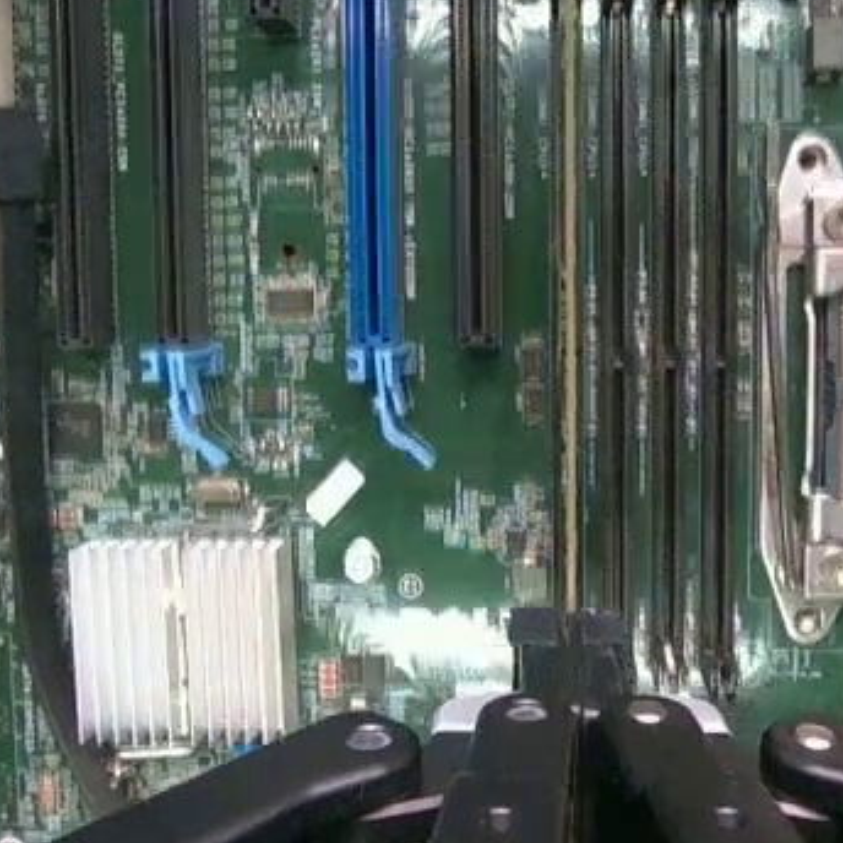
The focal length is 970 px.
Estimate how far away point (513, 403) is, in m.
0.20
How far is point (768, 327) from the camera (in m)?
0.18
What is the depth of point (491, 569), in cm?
20.3
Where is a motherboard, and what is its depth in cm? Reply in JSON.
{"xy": [596, 192], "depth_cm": 19.5}
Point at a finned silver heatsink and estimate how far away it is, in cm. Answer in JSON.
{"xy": [182, 626], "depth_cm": 20.0}
